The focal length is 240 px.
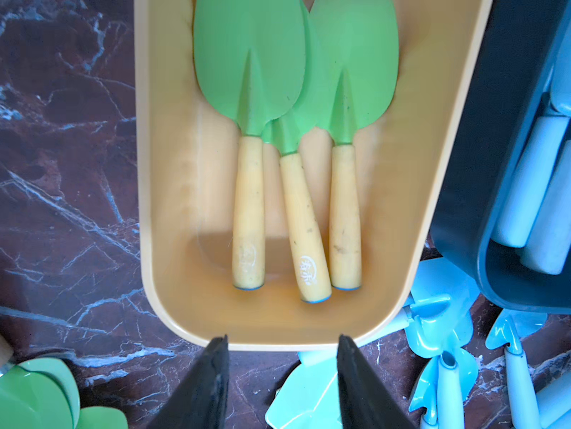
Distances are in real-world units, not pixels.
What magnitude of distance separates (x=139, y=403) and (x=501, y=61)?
395 mm

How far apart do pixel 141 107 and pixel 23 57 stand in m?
0.11

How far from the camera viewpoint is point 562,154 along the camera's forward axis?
19.4cm

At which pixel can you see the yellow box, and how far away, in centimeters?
[177, 315], 14.2 centimeters

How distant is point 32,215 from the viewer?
17.2 cm

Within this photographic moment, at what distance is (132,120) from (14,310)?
0.568 ft

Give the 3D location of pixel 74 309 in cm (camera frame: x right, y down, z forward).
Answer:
(-17.4, 7.3, 19.5)

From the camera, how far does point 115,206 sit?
0.18 m

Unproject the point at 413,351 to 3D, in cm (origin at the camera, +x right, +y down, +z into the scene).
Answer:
(14.1, 14.2, 26.7)

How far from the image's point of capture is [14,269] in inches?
7.07

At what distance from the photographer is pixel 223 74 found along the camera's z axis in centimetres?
15.4

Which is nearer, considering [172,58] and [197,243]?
[172,58]

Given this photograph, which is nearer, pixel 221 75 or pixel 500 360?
pixel 221 75

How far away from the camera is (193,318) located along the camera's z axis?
150 mm

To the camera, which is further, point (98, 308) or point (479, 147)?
point (98, 308)

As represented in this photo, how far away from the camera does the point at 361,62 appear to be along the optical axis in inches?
6.59

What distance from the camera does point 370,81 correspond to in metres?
0.17

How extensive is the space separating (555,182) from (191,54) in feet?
0.97
